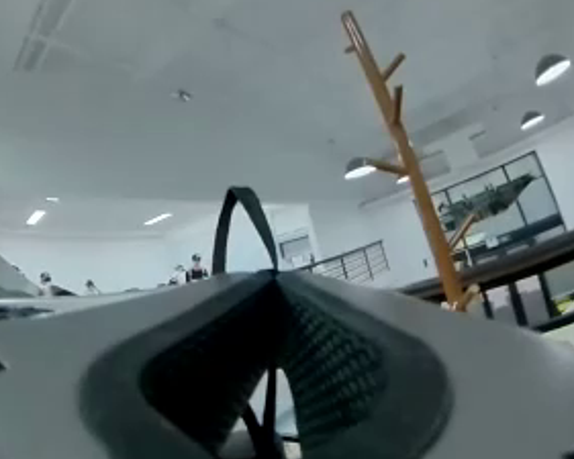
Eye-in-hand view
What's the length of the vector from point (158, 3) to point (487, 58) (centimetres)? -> 461.2 centimetres.
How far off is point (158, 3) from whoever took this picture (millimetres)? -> 2016 millimetres.
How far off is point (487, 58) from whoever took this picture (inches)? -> 145.8 inches.
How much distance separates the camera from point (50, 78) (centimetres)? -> 238.6 centimetres.
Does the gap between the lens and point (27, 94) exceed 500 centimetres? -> No.
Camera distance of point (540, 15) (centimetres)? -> 285.1 centimetres.
